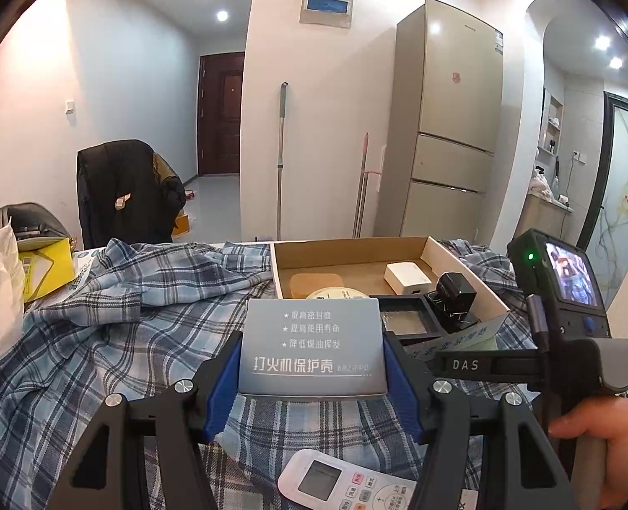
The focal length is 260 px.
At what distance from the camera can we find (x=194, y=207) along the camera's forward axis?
8.729 ft

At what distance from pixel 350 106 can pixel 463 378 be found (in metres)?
1.66

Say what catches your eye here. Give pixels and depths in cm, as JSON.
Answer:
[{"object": "grey printed box", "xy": [312, 350], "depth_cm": 10.5}, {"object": "plaid cloth", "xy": [116, 321], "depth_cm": 19.3}]

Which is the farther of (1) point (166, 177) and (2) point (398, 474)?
(1) point (166, 177)

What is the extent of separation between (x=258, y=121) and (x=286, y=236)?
0.82 metres

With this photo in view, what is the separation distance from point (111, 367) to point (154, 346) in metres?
0.05

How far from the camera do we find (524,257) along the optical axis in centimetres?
12.8

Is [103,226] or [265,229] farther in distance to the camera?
[265,229]

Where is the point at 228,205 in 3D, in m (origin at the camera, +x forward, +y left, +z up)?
(2.751, 0.955, 0.562)

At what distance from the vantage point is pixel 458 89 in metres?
0.96

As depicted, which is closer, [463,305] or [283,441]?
[283,441]

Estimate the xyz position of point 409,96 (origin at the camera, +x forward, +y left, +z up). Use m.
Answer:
(1.139, -0.518, 0.871)

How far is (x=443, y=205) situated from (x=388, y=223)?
0.38 metres

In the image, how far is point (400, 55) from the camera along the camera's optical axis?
1.16 metres

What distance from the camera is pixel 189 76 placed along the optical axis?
2.86m

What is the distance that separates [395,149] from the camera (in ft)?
4.62

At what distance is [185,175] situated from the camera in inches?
136.66

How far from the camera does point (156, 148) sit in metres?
2.43
